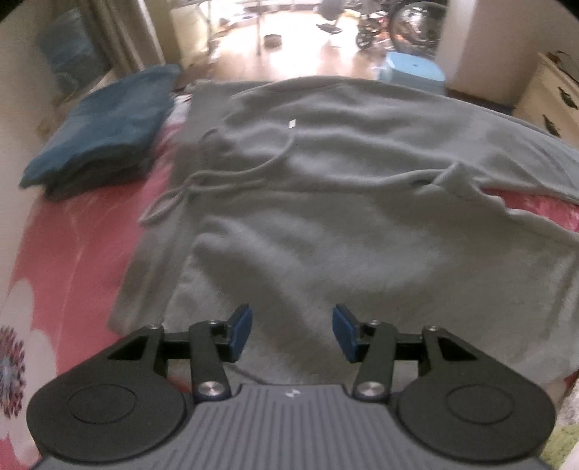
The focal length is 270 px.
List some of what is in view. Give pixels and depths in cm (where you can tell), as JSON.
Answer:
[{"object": "wheelchair", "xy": [402, 21]}, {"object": "pink flowered bedsheet", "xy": [72, 253], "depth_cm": 23.0}, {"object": "folded dark blue garment", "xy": [105, 126], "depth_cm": 25.8}, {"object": "blue stool", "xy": [412, 70], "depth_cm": 80.8}, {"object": "cream dresser", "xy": [553, 90]}]

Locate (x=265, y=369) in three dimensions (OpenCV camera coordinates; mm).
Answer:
(-19, 91, 189)

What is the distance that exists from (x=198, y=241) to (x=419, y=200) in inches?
7.90

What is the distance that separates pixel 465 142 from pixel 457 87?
4.092 ft

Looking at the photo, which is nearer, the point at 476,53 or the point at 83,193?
the point at 83,193

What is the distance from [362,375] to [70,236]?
1.087ft

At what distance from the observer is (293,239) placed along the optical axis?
22.4 centimetres

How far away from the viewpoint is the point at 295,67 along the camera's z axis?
50.11 inches

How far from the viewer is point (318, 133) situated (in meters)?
0.274

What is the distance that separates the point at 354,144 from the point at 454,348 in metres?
0.235

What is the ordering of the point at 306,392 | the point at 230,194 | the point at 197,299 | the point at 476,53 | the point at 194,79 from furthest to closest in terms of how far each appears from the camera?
the point at 194,79, the point at 476,53, the point at 230,194, the point at 197,299, the point at 306,392

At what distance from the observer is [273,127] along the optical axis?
28.0cm

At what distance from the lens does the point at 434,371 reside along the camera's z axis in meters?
0.062

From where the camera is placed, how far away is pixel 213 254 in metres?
0.218

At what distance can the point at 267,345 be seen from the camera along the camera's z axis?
197 millimetres

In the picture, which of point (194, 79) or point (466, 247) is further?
point (194, 79)

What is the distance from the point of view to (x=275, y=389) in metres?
0.061

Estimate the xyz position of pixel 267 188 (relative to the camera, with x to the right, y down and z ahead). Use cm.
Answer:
(-2.2, -5.4, 24.3)
